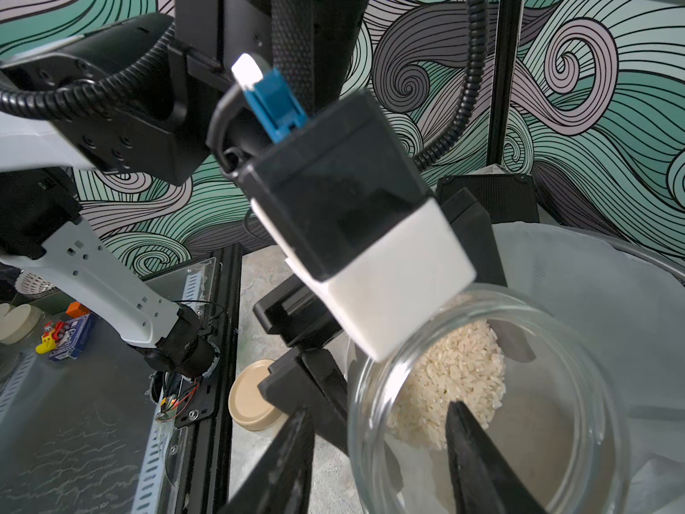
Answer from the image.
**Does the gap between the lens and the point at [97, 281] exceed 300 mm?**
Yes.

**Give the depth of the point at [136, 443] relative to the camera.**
538 mm.

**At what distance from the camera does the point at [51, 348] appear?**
716 mm.

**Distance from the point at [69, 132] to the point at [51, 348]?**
759 mm.

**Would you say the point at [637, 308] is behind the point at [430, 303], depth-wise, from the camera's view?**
Yes.

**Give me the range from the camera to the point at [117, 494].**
489 mm.

